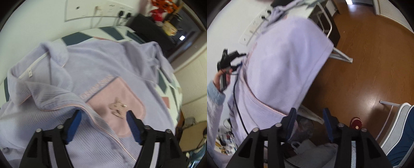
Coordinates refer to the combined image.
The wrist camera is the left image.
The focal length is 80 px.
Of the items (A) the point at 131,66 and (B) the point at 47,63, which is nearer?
(B) the point at 47,63

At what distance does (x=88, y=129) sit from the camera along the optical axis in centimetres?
12.2

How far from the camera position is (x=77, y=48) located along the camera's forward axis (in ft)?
0.574

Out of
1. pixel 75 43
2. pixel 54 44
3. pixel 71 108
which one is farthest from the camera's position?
pixel 75 43

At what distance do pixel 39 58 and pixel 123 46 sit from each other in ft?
0.811

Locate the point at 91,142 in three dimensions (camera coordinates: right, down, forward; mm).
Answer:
(-22, 94, 115)

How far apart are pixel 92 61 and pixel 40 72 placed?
12.5 centimetres

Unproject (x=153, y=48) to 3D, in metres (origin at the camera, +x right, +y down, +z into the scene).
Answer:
(0.217, -0.176, 0.262)

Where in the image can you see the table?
(111,32)

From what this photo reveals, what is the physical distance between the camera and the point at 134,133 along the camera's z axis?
73 millimetres

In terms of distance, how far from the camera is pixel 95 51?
0.613ft

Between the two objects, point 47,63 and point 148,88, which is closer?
point 47,63

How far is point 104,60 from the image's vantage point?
0.187 meters

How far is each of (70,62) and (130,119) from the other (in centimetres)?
16.2

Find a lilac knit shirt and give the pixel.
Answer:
[98, 67]

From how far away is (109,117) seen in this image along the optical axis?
14.5 cm

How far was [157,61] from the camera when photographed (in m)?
0.274

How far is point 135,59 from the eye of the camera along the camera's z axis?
20.9cm

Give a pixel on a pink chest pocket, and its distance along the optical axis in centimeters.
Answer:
[116,102], 15.9 centimeters

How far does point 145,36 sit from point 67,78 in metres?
0.467
